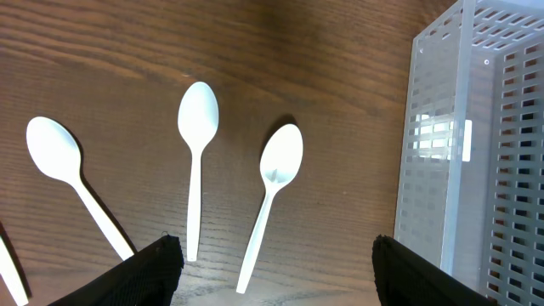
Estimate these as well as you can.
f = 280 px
the white basket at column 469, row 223 left/right of gripper ... right
the spoon at column 282, row 153 distance (gripper tips) (inches) ... 6.8
range to the white handle at column 106, row 225 from gripper tips (inches) ... 8.6
